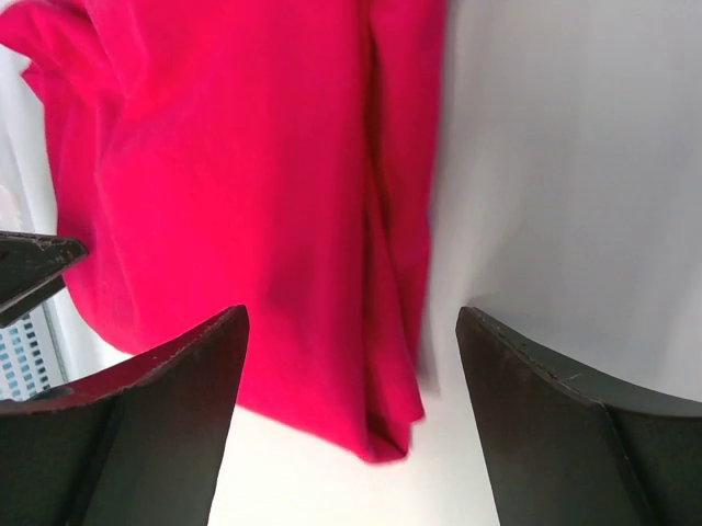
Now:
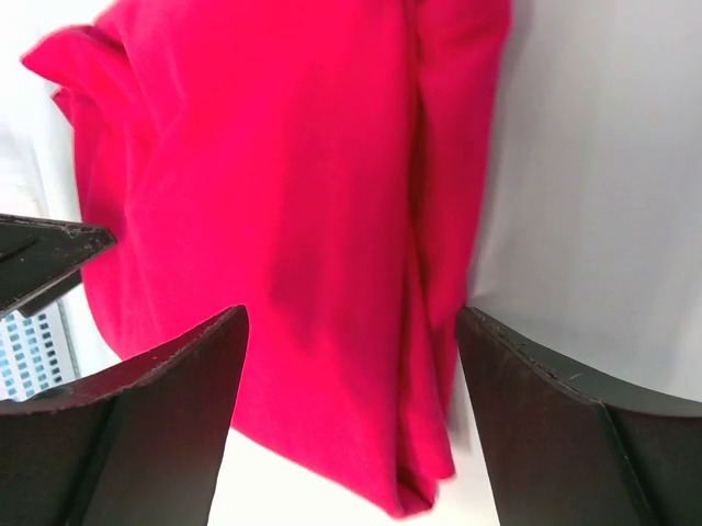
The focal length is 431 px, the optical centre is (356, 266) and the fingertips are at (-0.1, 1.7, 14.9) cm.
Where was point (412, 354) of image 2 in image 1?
[377, 296]
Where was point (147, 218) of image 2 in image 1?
[117, 187]
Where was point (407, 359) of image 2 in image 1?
[372, 302]
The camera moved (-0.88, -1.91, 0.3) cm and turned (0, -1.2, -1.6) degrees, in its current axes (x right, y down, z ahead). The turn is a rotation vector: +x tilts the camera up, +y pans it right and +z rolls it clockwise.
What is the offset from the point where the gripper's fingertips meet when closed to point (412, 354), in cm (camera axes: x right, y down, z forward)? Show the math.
Match in image 1: (377, 296)
Lens distortion: small
Corrected for the turn = (377, 296) rotated by (0, 1.2, 1.6) degrees = (385, 297)
Shift in y = 297 - 354 = -57 px
Pixels from centre = 297 - 266 = 31 px
Depth = (focal length * move down - pixels from centre * move ahead) / shift = (431 * (-1.91) - 31 * 0.3) / (-57) = (-823.21 - 9.3) / (-57) = -832.51 / (-57) = 14.6 cm
Right of the camera = (x - centre x) * depth / focal length = (412 - 356) * 14.6 / 431 = 1.9 cm
Down from the camera = (y - centre y) * depth / focal length = (354 - 266) * 14.6 / 431 = 3.0 cm
From the fingertips = (right, down, depth) - fingertips = (1.9, 3.0, 14.6) - (-0.1, 1.7, 14.9) = (2.0, 1.3, -0.3) cm
Between the fingers? maybe
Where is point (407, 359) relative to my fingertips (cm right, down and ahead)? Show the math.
Match in image 1: (372, 302)
Lens distortion: small
Corrected for the turn = (372, 302) rotated by (0, 1.2, 1.6) degrees = (380, 303)
Shift in y = 303 - 359 = -56 px
Pixels from centre = 303 - 266 = 37 px
Depth = (focal length * move down - pixels from centre * move ahead) / shift = (431 * (-1.91) - 37 * 0.3) / (-56) = (-823.21 - 11.1) / (-56) = -834.31 / (-56) = 14.9 cm
Right of the camera = (x - centre x) * depth / focal length = (407 - 356) * 14.9 / 431 = 1.8 cm
Down from the camera = (y - centre y) * depth / focal length = (359 - 266) * 14.9 / 431 = 3.2 cm
From the fingertips = (right, down, depth) - fingertips = (1.8, 3.2, 14.9) - (-0.1, 1.7, 14.9) = (1.9, 1.5, 0.0) cm
Between the fingers? yes
